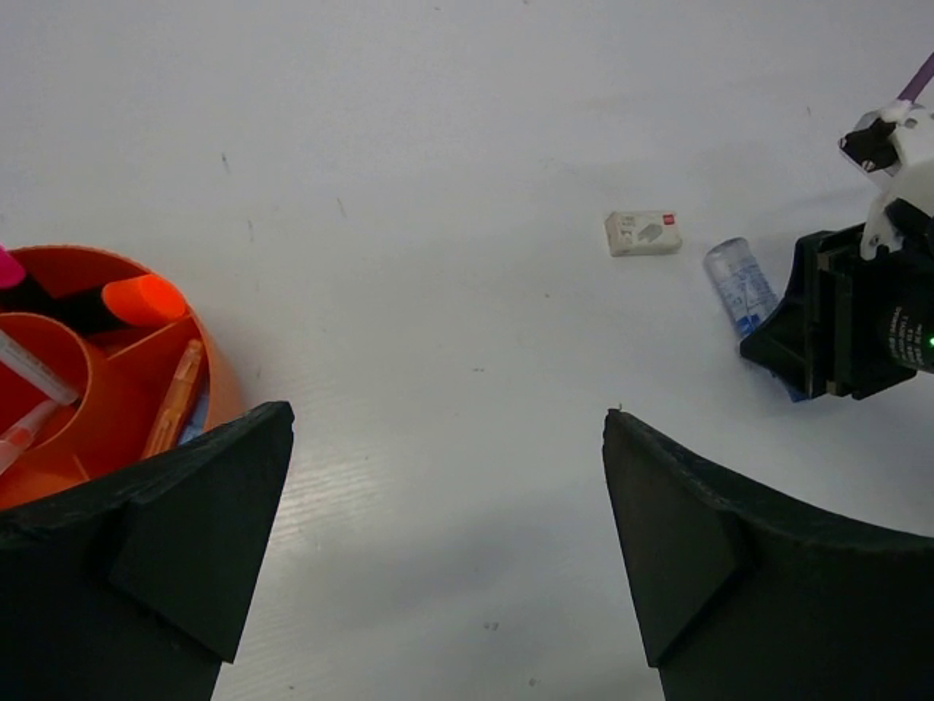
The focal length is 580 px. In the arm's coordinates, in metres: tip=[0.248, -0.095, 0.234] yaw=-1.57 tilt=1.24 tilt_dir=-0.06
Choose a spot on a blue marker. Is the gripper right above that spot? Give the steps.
Blue marker: at (747, 295)
Going straight down, the gripper lands at: (390, 502)
Gap right in the image ≈ 0.253 m
Gap up in the image ≈ 0.154 m
Image right, in the arm's axes = (cos(yaw), sin(yaw)) = (cos(-1.57), sin(-1.57)) = (0.001, -1.000)
Image up, in the arm's axes = (-sin(yaw), cos(yaw)) = (1.000, 0.001)
Move = gap right × image right + gap up × image up = 0.253 × (0.001, -1.000) + 0.154 × (1.000, 0.001) = (0.154, -0.253) m
Target = tip + move = (0.248, -0.095) + (0.154, -0.253) = (0.402, -0.348) m
Length of the move = √(0.154² + (-0.253)²) = 0.296 m
Lined up (within 0.02 m)? 0.296 ≥ 0.02, so no
